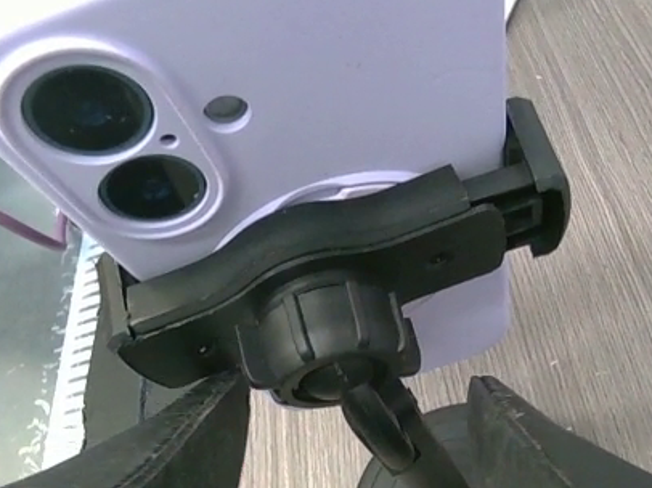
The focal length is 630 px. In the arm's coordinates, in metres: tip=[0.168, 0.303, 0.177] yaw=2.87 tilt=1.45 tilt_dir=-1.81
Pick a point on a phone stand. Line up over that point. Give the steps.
Phone stand: pixel (294, 305)
Where the gripper would land: (355, 389)
Gap right in the picture ≈ 0.003 m
Gap up in the picture ≈ -0.006 m (measured in the arm's xy plane; from this camera angle, the point appears above the landing spot)
Picture right, in the arm's axes = (cos(yaw), sin(yaw)) = (cos(2.87), sin(2.87)) = (-0.963, 0.268)
Picture up, in the arm's axes = (-sin(yaw), cos(yaw)) = (-0.268, -0.963)
Move = gap right × picture right + gap up × picture up = 0.003 × (-0.963, 0.268) + (-0.006) × (-0.268, -0.963) = (-0.001, 0.007) m
Goal = tip + move = (0.168, 0.303) + (-0.001, 0.007) = (0.167, 0.310) m
Length of the move = √((-0.001)² + 0.007²) = 0.007 m
Lined up to begin with (within 0.02 m)? 0.007 < 0.02, so yes
